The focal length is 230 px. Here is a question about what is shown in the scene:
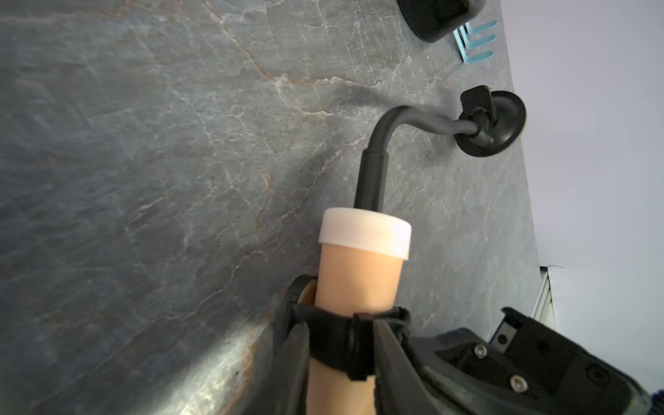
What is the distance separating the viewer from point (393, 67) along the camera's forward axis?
0.207 meters

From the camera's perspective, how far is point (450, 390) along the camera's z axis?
8.7 cm

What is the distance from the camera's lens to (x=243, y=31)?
0.123m

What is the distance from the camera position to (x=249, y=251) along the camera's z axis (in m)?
0.118

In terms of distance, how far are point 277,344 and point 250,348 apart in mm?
14

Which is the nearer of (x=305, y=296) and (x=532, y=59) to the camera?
(x=305, y=296)

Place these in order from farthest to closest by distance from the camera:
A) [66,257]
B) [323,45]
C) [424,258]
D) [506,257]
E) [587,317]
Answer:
[587,317]
[506,257]
[424,258]
[323,45]
[66,257]

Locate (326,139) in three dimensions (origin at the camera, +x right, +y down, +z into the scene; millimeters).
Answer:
(-5, -40, 153)

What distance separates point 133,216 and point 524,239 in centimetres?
56.7

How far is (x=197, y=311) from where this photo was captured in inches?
4.02

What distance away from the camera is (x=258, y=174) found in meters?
0.123

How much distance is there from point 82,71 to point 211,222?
0.221 feet

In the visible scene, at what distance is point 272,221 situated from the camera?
12.6cm

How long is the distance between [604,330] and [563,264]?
17.2 centimetres

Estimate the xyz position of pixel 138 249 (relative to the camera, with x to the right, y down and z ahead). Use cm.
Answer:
(-7.7, 1.6, 9.1)

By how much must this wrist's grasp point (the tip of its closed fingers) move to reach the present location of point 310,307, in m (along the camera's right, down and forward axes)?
(-0.010, -0.010, 0.003)

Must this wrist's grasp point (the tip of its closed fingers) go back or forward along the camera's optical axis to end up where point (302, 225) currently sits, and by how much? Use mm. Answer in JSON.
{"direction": "forward", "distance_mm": 43}

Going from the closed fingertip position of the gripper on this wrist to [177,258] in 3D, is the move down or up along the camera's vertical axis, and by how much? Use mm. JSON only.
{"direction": "up", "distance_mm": 29}

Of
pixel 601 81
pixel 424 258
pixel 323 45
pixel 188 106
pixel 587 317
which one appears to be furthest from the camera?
pixel 587 317

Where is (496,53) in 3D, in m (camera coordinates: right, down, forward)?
(0.285, -0.249, 0.410)

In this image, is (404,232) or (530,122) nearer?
(404,232)

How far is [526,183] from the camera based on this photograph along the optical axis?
1.586 ft

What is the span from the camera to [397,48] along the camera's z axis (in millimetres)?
213

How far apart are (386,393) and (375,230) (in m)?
0.052

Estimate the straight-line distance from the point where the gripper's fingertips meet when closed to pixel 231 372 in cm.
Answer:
5.5

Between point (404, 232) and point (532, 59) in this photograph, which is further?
point (532, 59)

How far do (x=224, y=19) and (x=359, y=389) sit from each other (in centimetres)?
17.3
